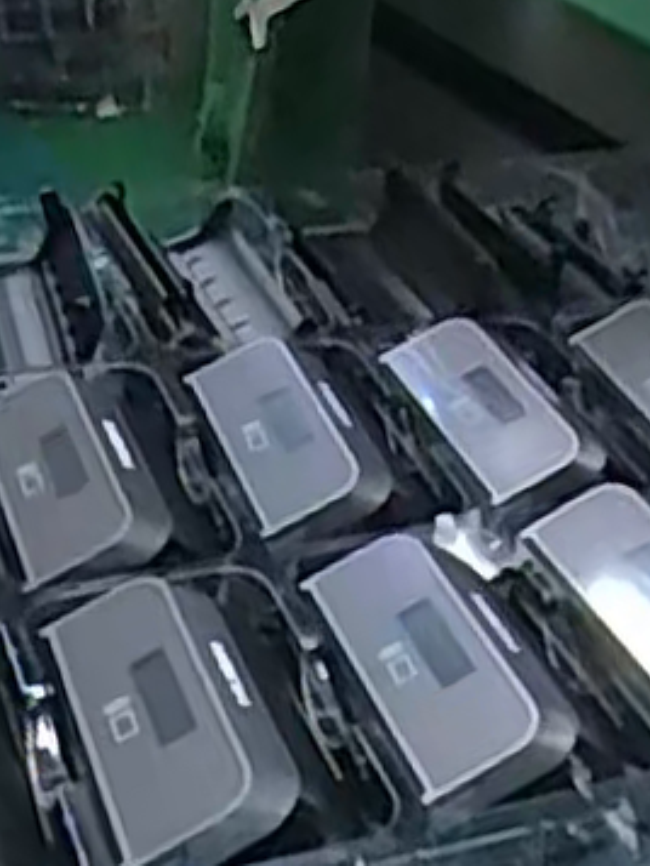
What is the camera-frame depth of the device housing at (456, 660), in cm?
33.5
